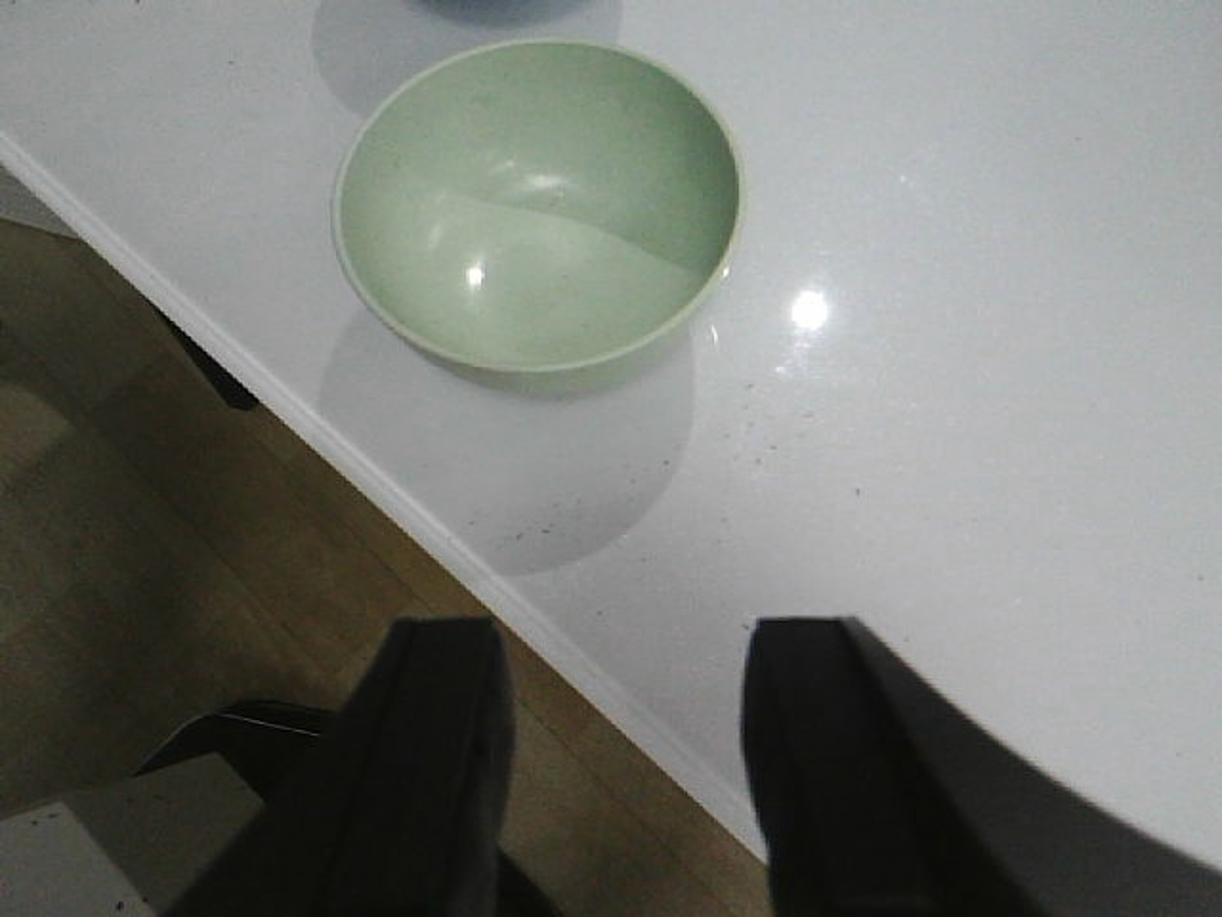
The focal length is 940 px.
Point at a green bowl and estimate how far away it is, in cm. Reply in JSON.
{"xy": [537, 199], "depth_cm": 35.5}
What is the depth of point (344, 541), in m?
1.191
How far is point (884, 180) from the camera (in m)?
0.378
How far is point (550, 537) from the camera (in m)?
0.319
